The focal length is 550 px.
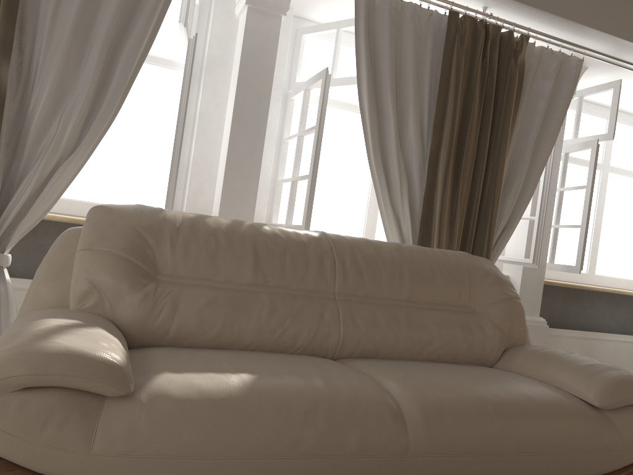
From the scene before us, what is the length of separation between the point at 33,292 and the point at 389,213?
71.3 inches

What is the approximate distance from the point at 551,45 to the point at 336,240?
2309 mm

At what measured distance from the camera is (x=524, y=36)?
3154 millimetres

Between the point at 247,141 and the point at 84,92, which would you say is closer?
the point at 84,92

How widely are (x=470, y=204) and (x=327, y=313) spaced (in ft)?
4.92

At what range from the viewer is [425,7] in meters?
3.22

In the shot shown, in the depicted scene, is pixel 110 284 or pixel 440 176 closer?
pixel 110 284

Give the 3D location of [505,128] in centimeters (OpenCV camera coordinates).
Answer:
(107, -62, 310)

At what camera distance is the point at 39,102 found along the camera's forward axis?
2.35 m

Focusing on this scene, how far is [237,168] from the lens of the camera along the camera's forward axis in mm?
3031

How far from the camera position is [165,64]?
333 centimetres

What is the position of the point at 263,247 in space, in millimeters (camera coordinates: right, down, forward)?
(-194, 35, 1987)

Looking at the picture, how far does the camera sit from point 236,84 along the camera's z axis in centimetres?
302

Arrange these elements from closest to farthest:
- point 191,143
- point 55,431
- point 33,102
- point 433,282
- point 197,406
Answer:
point 55,431 → point 197,406 → point 433,282 → point 33,102 → point 191,143

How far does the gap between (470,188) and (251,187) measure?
4.07ft

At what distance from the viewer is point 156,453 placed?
1.22m

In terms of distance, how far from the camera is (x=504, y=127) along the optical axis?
3097 mm

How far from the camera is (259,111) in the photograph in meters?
3.06

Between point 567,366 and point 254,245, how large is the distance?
1191mm

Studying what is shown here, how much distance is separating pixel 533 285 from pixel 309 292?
2371 mm

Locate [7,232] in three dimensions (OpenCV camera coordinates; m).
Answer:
(-1.35, -0.02, 2.39)

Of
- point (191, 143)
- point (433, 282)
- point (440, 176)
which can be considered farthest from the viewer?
point (191, 143)
